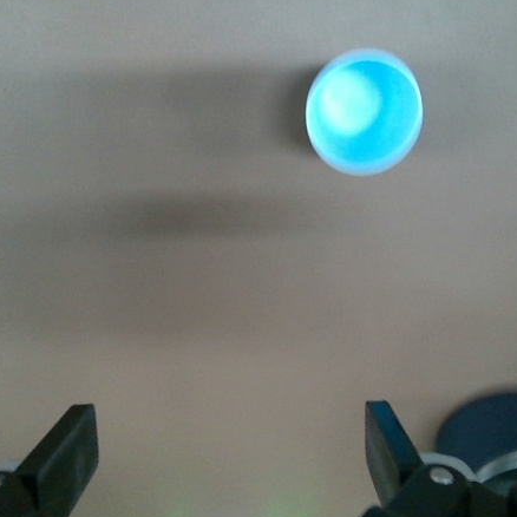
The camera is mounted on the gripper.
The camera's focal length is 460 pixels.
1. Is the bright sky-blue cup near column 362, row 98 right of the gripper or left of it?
I'm going with right.
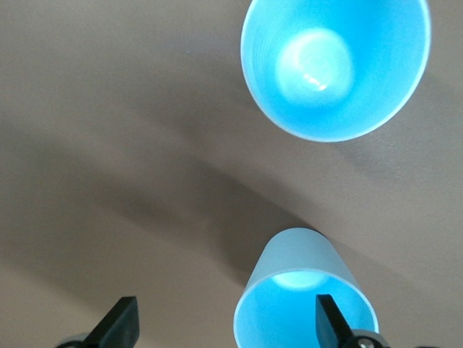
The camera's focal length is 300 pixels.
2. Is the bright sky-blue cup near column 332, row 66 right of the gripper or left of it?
I'm going with right.
